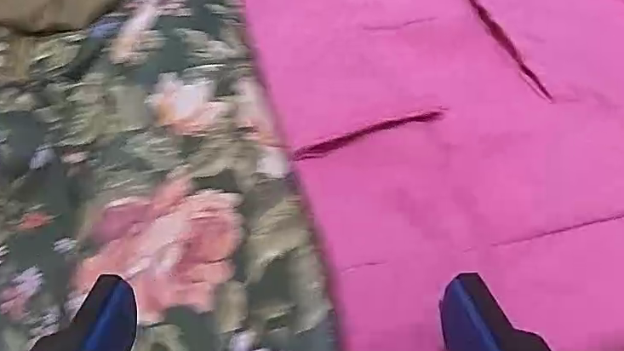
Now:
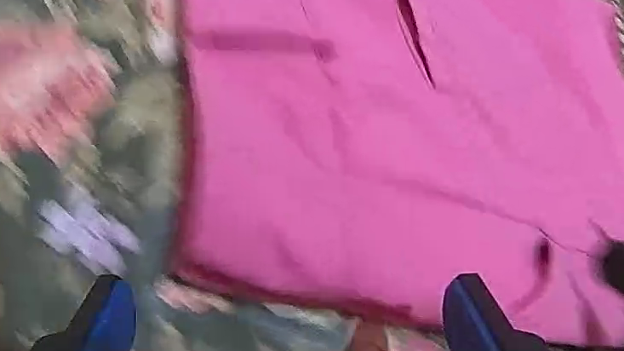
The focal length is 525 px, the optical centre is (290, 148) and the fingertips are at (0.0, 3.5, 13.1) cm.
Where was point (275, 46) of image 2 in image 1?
[376, 127]
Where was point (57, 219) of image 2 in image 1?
out of view
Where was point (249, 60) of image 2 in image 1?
[356, 150]
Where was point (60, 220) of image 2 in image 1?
out of view
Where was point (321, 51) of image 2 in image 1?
[424, 113]
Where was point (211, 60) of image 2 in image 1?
[318, 165]
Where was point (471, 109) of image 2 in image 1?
[596, 107]
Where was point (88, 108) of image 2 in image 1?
[220, 248]
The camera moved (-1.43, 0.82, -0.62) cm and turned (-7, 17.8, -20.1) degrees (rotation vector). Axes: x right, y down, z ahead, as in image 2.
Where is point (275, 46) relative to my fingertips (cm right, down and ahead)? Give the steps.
In image 1: (376, 127)
Lens distortion: small
Without the rotation = (376, 127) rotated by (7, -17.8, 20.1) degrees = (228, 66)
Disparity in x = 228 - 275 = -47 px
Pixels from centre = 228 - 290 = -62 px
Depth = (focal length · move right - pixels from centre · move ahead) / disparity = (525 · (-1.43) - (-62) · (-0.62)) / (-47) = (-750.75 - 38.44) / (-47) = -789.19 / (-47) = 16.8 cm
Right of the camera = (x - centre x) · depth / focal length = (275 - 290) · 16.8 / 525 = -0.5 cm
Down from the camera = (y - centre y) · depth / focal length = (46 - 148) · 16.8 / 525 = -3.3 cm
Offset = (right, down, depth) - fingertips = (-0.5, -3.3, 16.8) - (0.0, 3.5, 13.1) = (-0.5, -6.8, 3.7) cm
Between the fingers? no
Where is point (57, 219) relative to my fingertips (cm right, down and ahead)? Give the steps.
In image 1: out of view, so can't triangulate
Estimated depth ≈ 14.4 cm
Right of the camera ≈ -6.9 cm
Down from the camera ≈ 2.1 cm
Offset = (right, down, depth) - fingertips = (-6.9, 2.1, 14.4) - (0.0, 3.5, 13.1) = (-6.9, -1.4, 1.3) cm
Between the fingers? no
